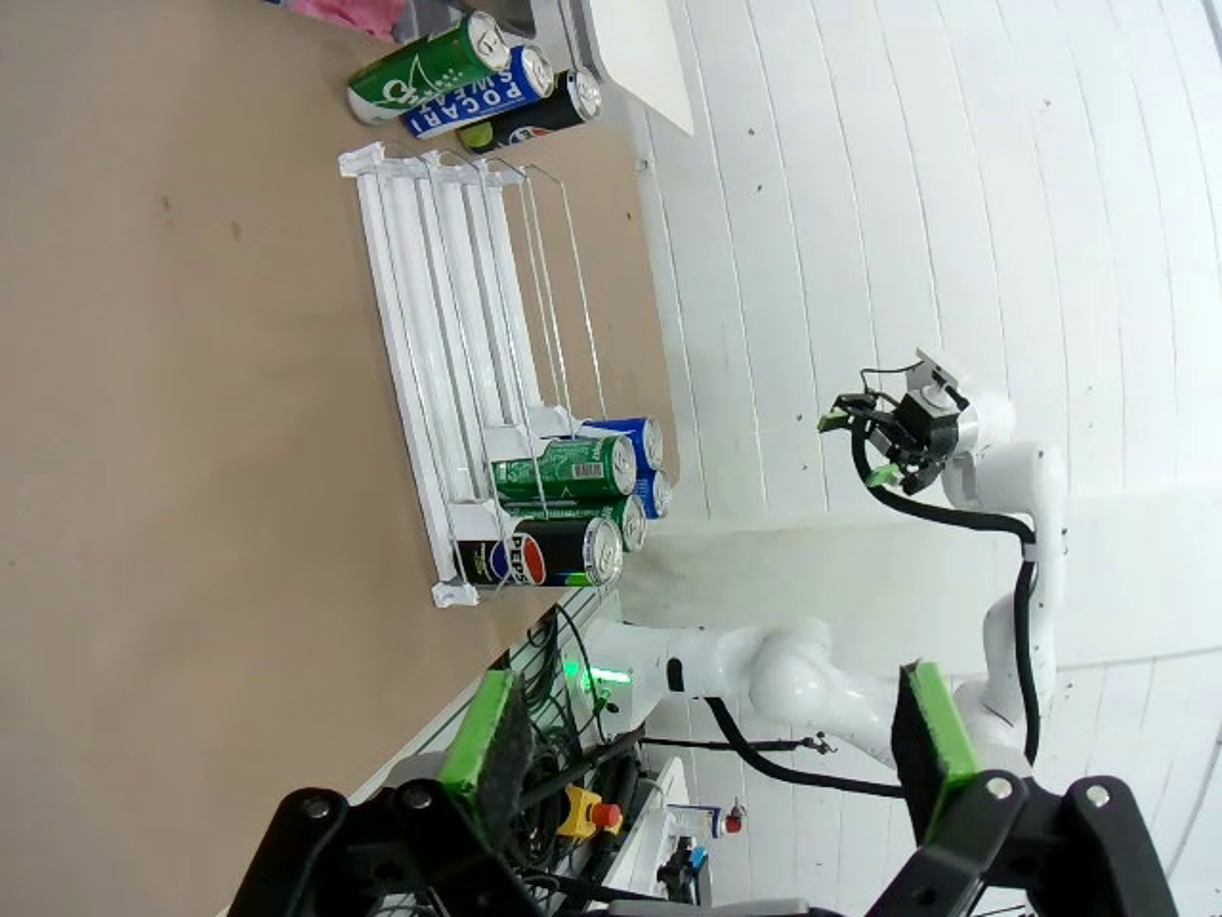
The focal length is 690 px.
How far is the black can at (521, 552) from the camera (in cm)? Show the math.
Actual size: about 13.6 cm
Opposite edges: (459, 552), (621, 552)
Apparent size = 621 - 459 = 162 px
Distance from the camera = focal length * actual size / apparent size = 690 * 13.6 / 162 = 57.9 cm
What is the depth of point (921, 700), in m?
0.12
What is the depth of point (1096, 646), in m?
1.71
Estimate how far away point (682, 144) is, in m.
1.91
